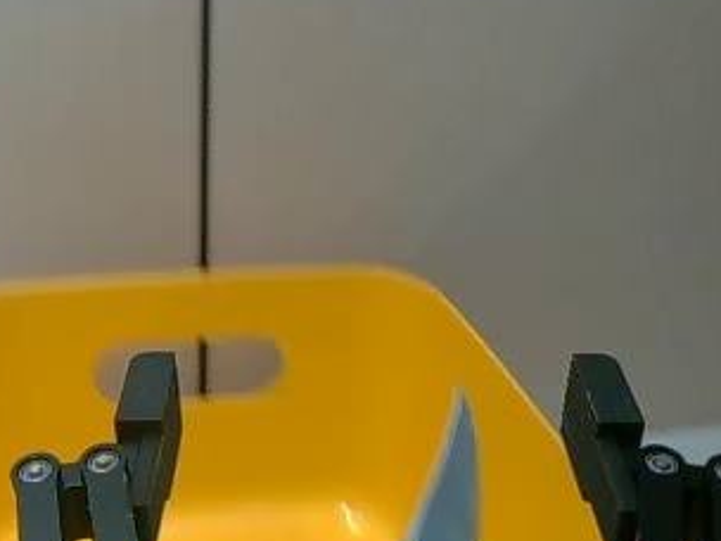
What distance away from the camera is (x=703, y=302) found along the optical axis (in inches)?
19.15

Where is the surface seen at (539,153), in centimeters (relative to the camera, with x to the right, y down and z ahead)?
(8.0, -5.3, 42.1)

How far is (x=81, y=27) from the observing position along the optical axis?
343 millimetres

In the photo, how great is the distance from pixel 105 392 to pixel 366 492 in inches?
4.94

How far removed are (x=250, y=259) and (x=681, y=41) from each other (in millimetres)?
215

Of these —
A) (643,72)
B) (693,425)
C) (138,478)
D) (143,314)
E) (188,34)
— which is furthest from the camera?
(693,425)

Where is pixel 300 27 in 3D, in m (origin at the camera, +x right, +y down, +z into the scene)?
(-0.024, -0.097, 0.366)

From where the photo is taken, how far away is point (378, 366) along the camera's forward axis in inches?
16.20

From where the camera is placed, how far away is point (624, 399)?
0.162 metres

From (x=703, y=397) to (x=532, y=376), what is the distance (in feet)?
0.351

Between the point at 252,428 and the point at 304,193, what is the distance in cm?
10.6

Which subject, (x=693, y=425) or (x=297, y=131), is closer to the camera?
(x=297, y=131)

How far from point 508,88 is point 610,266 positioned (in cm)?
11.2

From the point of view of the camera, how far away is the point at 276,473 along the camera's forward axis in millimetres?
426

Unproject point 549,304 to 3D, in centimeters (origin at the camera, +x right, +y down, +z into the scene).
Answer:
(9.1, 1.6, 46.1)

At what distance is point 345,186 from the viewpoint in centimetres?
40.2

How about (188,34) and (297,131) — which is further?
(297,131)

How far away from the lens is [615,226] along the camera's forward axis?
45.1 centimetres

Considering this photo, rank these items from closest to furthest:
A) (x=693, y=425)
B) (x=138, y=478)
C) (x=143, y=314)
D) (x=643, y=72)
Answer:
(x=138, y=478), (x=143, y=314), (x=643, y=72), (x=693, y=425)

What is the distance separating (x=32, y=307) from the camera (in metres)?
0.364

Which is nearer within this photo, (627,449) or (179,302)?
(627,449)

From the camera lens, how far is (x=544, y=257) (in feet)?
1.468
